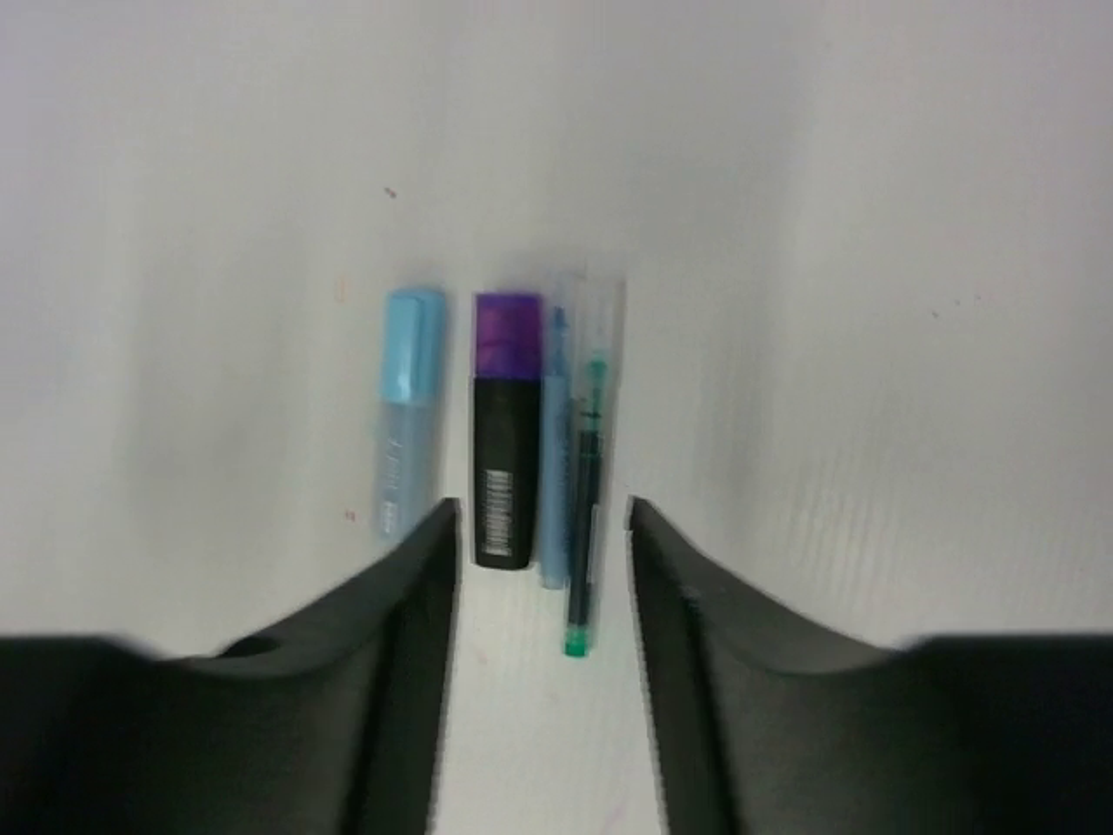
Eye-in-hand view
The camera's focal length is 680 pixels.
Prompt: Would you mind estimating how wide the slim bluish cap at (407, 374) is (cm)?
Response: The slim bluish cap at (407, 374) is roughly 2.3cm across.

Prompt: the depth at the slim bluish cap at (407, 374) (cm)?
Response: The slim bluish cap at (407, 374) is at a depth of 26.6cm.

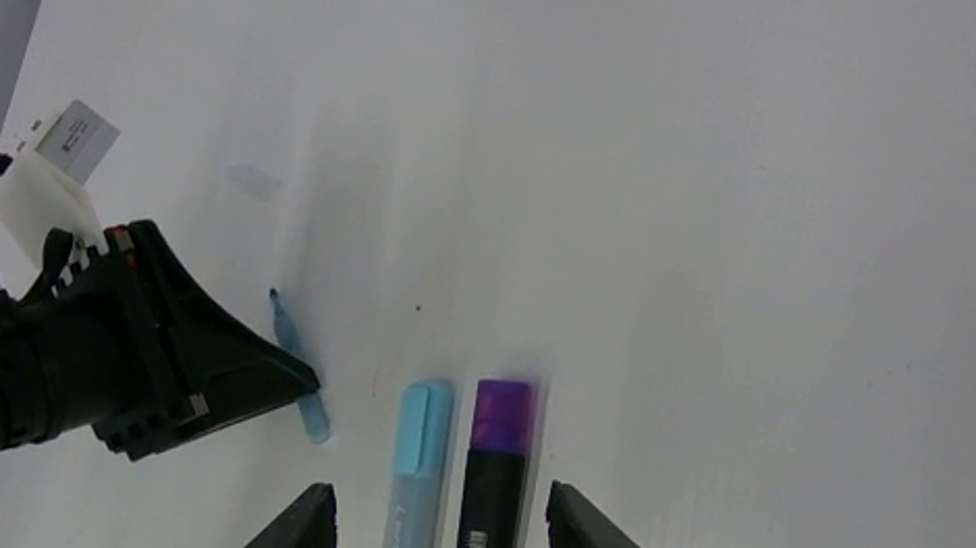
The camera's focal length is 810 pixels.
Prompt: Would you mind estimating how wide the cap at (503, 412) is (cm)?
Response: The cap at (503, 412) is roughly 2.6cm across.

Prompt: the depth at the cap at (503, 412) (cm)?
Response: The cap at (503, 412) is at a depth of 35.3cm.

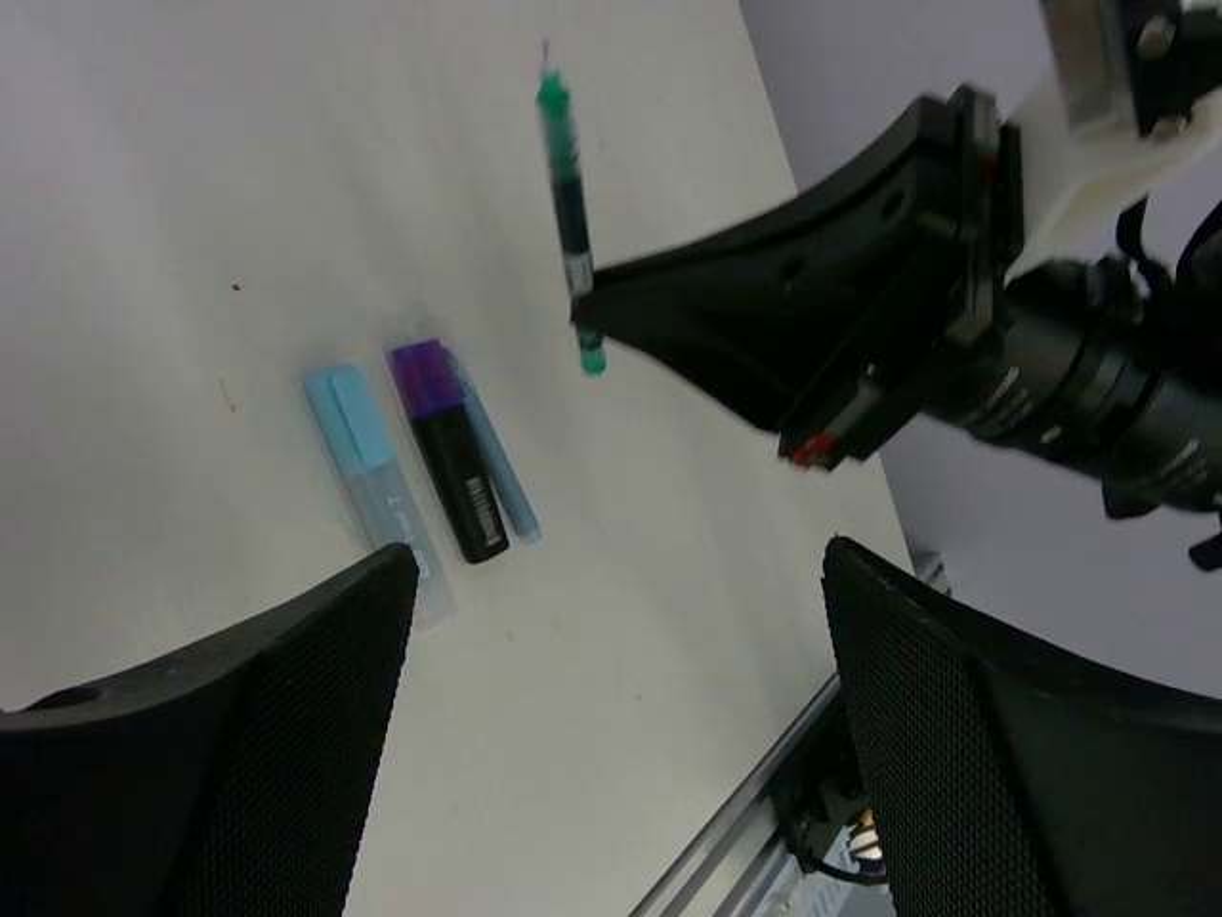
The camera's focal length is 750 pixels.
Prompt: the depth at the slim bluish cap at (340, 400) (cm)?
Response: The slim bluish cap at (340, 400) is at a depth of 30.5cm.

